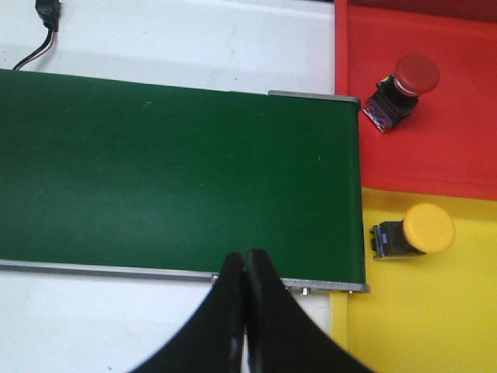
For a two-finger grasp, how wide is the yellow button at column 429, row 225? Give it in inches. Format: JSON -> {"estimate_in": 1.4}
Width of the dark red-capped button at column 416, row 73 greater than 2.7in? Format: JSON -> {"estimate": false}
What's the camera's distance to the yellow button at column 429, row 225? Give it in inches. Format: JSON -> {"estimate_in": 11.0}
Along the viewing direction, how far away is the red tray? Give it in inches. Format: JSON -> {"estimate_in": 15.3}
